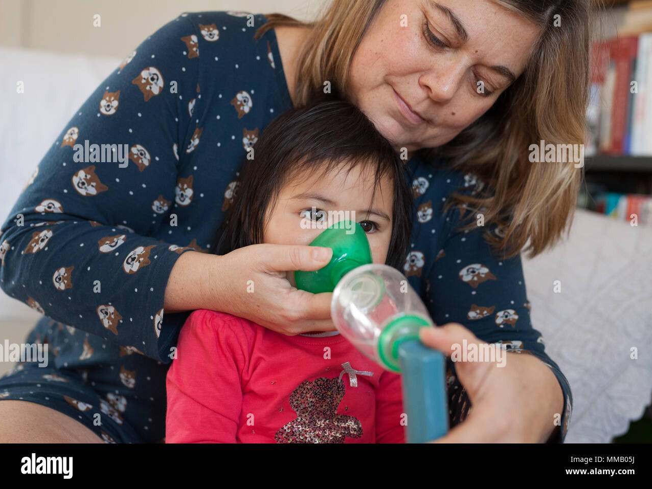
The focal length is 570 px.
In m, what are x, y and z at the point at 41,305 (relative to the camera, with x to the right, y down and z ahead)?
(-0.45, 0.10, 0.91)

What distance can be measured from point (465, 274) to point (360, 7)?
54cm

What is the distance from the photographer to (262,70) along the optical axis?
1.10 metres

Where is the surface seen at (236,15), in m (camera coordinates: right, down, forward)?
(-0.18, -0.46, 1.15)

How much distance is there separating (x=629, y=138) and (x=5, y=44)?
2.48 metres

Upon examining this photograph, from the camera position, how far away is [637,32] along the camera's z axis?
7.36ft

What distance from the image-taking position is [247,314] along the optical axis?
855 mm

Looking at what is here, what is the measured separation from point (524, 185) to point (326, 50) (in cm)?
48

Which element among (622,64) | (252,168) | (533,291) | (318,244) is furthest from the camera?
(622,64)

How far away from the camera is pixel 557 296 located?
1.58 m

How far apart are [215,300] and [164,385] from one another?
300mm

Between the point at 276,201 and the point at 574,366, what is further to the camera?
the point at 574,366

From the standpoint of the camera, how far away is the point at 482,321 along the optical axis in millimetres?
1096

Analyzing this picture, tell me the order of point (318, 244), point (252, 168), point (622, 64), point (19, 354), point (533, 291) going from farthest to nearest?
point (622, 64), point (533, 291), point (19, 354), point (252, 168), point (318, 244)

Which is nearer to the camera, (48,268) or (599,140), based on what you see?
(48,268)

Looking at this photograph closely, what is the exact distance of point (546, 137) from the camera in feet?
3.73

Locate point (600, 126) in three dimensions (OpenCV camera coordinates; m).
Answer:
(1.14, -0.49, 2.38)

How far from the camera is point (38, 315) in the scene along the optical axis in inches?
60.0

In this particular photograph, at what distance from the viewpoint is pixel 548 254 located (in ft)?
5.38

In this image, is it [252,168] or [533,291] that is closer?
[252,168]

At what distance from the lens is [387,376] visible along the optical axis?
1013mm

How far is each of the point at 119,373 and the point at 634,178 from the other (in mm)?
2363

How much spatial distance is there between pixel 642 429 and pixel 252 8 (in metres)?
2.21
